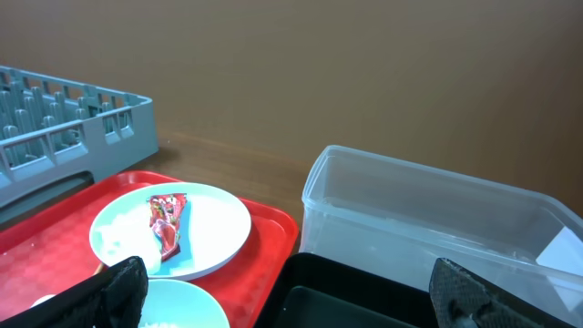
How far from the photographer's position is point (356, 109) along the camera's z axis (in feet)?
1.878

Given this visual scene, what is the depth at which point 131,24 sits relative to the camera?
24.34 inches

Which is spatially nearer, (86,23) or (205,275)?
(205,275)

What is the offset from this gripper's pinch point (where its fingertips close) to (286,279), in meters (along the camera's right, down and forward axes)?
(-0.002, 0.085, 0.210)

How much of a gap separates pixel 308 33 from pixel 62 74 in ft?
2.013

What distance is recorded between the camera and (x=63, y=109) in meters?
0.550

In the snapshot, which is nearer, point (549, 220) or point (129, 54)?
point (549, 220)

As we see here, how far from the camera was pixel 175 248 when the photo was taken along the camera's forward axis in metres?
0.326

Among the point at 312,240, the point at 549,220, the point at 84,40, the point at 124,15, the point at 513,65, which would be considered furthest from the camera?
the point at 84,40

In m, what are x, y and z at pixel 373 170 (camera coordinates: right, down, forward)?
(0.124, 0.011, 0.428)

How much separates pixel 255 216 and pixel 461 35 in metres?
0.442

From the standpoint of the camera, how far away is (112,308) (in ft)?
0.253

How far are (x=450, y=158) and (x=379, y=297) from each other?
1.216 ft

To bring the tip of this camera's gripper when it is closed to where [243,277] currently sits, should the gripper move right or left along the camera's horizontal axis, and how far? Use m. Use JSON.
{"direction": "left", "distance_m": 0.050}

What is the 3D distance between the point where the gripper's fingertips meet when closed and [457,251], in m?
0.230

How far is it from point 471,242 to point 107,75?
80.1 centimetres

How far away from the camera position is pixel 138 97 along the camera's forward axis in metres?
0.552

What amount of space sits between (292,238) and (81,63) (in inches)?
26.26

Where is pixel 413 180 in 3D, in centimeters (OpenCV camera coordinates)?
(17.6, 2.5, 41.6)

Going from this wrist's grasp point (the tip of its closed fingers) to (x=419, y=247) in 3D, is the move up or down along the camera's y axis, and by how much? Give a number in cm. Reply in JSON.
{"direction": "down", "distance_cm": 4.3}

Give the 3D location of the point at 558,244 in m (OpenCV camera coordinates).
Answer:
(0.320, 0.096, 0.347)

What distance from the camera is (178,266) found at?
32.2 centimetres

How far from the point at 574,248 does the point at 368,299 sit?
238mm

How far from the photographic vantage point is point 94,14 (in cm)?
63.0

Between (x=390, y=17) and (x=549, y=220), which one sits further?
(x=390, y=17)

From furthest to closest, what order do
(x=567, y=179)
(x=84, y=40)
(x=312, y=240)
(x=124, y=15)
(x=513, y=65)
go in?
(x=84, y=40), (x=124, y=15), (x=567, y=179), (x=513, y=65), (x=312, y=240)

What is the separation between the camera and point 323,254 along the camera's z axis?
0.316 meters
